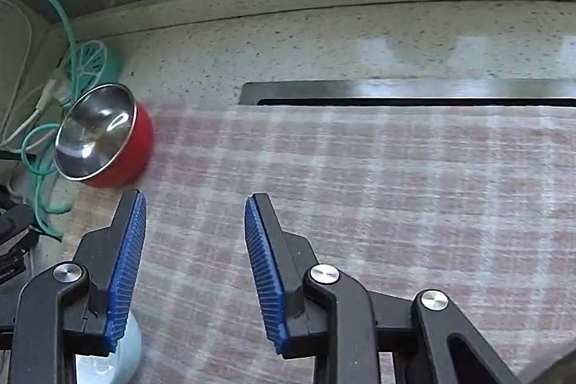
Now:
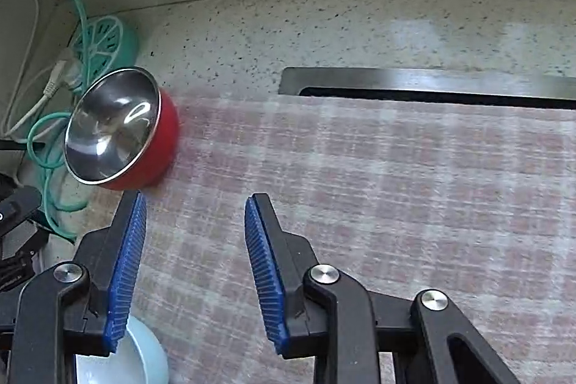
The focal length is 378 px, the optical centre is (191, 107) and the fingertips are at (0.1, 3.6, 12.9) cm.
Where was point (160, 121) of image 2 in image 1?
[135, 128]
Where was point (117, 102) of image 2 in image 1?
[101, 114]
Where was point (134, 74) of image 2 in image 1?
[115, 89]
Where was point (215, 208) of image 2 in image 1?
[182, 201]
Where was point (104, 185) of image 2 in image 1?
[88, 182]
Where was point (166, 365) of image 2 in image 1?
[140, 341]
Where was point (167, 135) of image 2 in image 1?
[142, 140]
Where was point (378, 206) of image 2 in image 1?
[317, 193]
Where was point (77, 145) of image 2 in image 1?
[66, 149]
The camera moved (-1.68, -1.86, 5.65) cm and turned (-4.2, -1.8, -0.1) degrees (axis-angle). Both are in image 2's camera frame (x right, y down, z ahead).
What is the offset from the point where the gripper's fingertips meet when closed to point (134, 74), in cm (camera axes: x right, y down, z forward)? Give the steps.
Same point in image 1: (115, 89)
Lens distortion: small
Corrected for the turn = (115, 89) rotated by (4.2, 1.8, 0.1) degrees = (127, 61)
Disparity in y = 61 - 74 = -13 px
Pixels from centre = 61 - 107 = -46 px
Depth = (focal length · move down - pixels from centre · move ahead) / disparity = (378 · (-1.86) - (-46) · 5.65) / (-13) = (-703.08 - (-259.9)) / (-13) = -443.18 / (-13) = 34.1 cm
Right of the camera ≈ -5.3 cm
Down from the camera ≈ -3.0 cm
Offset = (right, down, depth) - fingertips = (-5.3, -3.0, 34.1) - (0.1, 3.6, 12.9) = (-5.4, -6.6, 21.2) cm
Between the fingers? no
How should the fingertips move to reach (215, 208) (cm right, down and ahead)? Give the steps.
Same point in image 1: (182, 201)
Lens distortion: small
Corrected for the turn = (182, 201) rotated by (4.2, 1.8, 0.1) degrees = (194, 172)
Disparity in y = 172 - 208 = -36 px
Pixels from centre = 172 - 107 = 65 px
Depth = (focal length · move down - pixels from centre · move ahead) / disparity = (378 · (-1.86) - 65 · 5.65) / (-36) = (-703.08 - 367.25) / (-36) = -1070.33 / (-36) = 29.7 cm
Right of the camera ≈ 1.9 cm
Down from the camera ≈ 8.2 cm
Offset = (right, down, depth) - fingertips = (1.9, 8.2, 29.7) - (0.1, 3.6, 12.9) = (1.8, 4.6, 16.8) cm
Between the fingers? no
